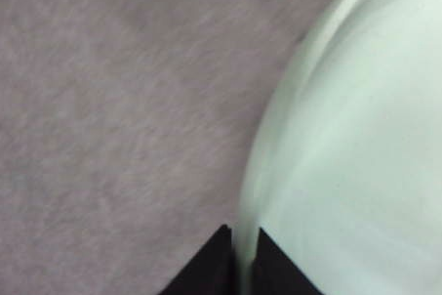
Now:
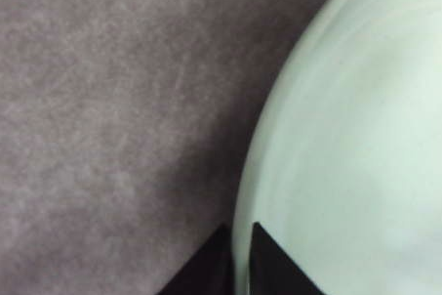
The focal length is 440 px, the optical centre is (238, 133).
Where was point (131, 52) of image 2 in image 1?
[110, 132]
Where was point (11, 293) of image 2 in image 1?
[35, 265]
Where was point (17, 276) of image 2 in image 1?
[39, 255]
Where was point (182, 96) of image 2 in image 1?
[138, 156]
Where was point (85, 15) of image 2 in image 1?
[87, 112]
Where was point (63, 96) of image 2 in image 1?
[72, 155]
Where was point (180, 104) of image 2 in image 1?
[137, 160]
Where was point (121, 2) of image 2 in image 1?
[106, 105]
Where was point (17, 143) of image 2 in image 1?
[46, 180]
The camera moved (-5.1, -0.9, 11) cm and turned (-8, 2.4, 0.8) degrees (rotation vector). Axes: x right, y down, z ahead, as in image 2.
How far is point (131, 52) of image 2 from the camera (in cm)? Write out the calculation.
Same point in image 1: (110, 132)
Lens distortion: small
With the camera's turn undone = (110, 132) rotated by (8, -2.4, -0.8) degrees = (88, 72)
Shift in x = 88 - 131 = -43 px
Pixels from centre = 88 - 238 = -150 px
Depth = (focal length · move right - pixels from centre · move ahead) / shift = (440 · (-5.1) - (-150) · 11) / (-43) = (-2244 - (-1650)) / (-43) = -594 / (-43) = 13.8 cm
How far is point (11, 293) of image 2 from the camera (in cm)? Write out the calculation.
Same point in image 1: (35, 265)
Lens distortion: small
With the camera's turn undone = (35, 265) rotated by (8, -2.4, -0.8) degrees = (21, 205)
Shift in y = 205 - 293 = -88 px
Pixels from centre = 205 - 133 = 72 px
Depth = (focal length · move down - pixels from centre · move ahead) / shift = (440 · (-0.9) - 72 · 11) / (-88) = (-396 - 792) / (-88) = -1188 / (-88) = 13.5 cm
